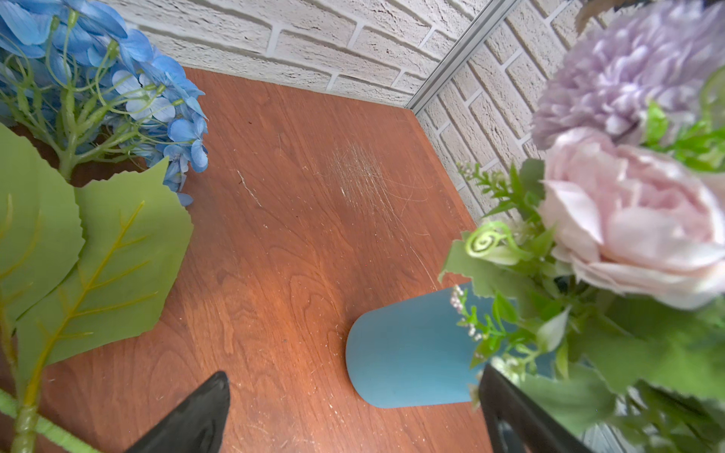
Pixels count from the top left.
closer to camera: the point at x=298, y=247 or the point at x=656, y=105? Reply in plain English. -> That would be the point at x=656, y=105.
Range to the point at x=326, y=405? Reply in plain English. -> I'd estimate 264 mm.
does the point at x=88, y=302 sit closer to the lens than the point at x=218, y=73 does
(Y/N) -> Y.
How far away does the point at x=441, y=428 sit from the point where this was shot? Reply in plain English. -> Its depth is about 328 mm.
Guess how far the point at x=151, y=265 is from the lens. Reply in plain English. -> About 180 mm from the camera.
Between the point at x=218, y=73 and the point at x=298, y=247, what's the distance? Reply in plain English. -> Approximately 270 mm.
